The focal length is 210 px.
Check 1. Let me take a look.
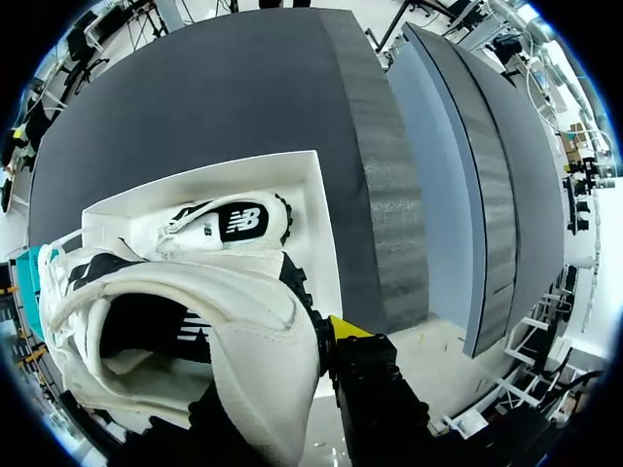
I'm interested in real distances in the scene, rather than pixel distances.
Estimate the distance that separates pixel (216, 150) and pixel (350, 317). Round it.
40 cm
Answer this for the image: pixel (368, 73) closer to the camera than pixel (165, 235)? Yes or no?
no
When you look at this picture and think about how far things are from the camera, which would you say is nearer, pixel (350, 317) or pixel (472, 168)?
pixel (350, 317)
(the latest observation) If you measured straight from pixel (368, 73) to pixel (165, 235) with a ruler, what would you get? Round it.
54 cm
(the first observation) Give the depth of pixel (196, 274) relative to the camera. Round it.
8 cm
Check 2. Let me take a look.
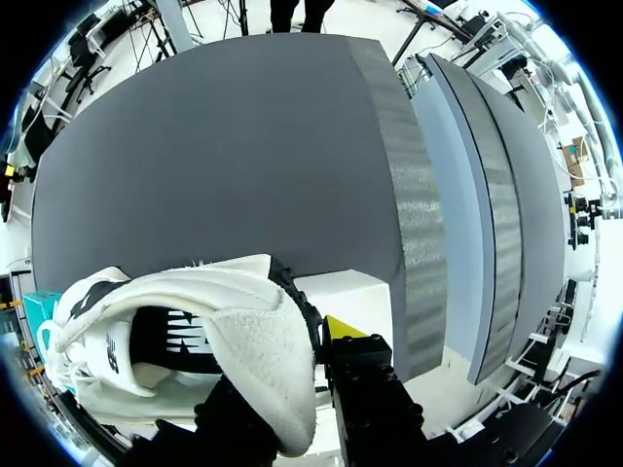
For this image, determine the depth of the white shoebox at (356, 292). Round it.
22 cm
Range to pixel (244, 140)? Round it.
35 cm
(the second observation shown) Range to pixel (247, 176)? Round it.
35 cm
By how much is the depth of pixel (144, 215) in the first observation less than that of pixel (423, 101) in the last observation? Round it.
29 cm
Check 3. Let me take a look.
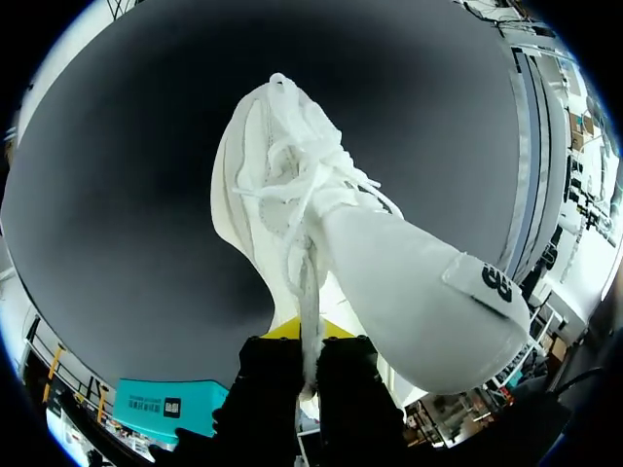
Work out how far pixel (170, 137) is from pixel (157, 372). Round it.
50 cm
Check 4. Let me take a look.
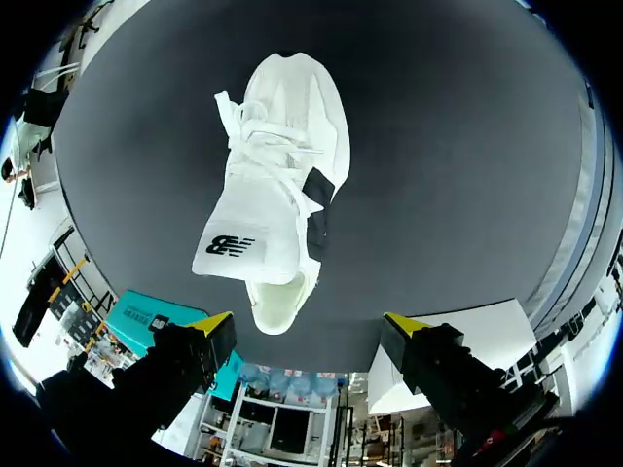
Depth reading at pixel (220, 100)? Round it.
11 cm
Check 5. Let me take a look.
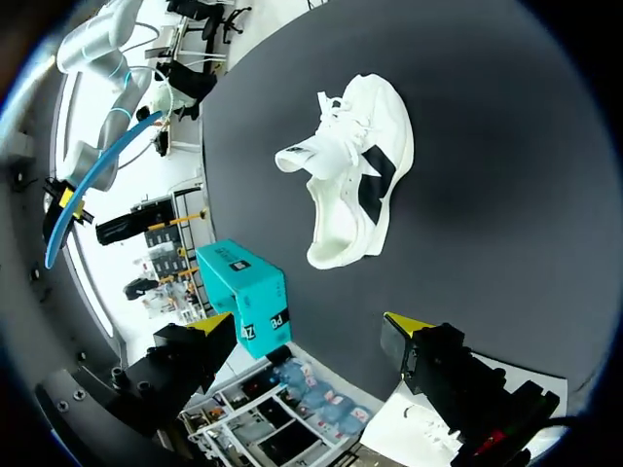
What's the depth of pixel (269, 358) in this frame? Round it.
244 cm
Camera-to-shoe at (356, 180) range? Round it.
23 cm
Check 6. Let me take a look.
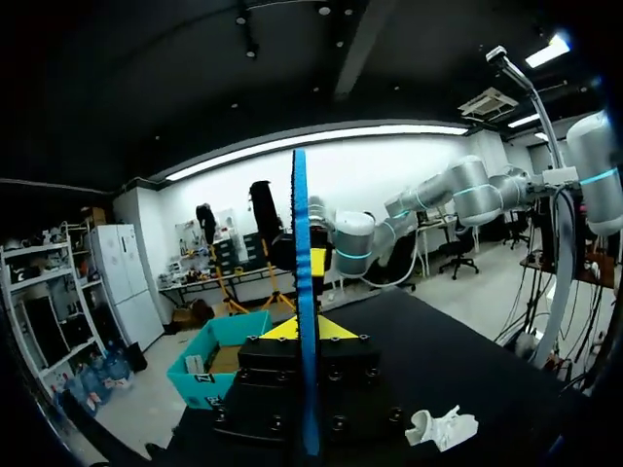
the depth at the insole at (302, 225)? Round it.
9 cm
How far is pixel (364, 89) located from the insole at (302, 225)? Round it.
388 cm
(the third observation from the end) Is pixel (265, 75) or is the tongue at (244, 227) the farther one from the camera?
pixel (265, 75)
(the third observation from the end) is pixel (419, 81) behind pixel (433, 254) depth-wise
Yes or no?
no
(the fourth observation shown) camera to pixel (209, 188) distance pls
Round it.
25 cm
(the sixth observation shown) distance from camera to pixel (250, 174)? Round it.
319 cm
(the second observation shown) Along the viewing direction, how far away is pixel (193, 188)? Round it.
33 cm
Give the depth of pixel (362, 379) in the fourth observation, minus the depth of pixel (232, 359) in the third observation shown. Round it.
211 cm
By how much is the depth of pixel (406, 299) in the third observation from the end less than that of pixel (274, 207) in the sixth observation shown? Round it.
207 cm
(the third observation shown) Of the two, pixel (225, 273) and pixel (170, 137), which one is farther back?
pixel (225, 273)
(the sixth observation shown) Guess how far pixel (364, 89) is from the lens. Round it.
281 cm
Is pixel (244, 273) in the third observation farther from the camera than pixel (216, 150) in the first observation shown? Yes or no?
no
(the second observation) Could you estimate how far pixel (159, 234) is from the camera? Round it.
32 cm
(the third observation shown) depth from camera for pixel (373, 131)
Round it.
21 cm
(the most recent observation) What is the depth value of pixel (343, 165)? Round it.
325 cm
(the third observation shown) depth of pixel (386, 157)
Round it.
22 cm
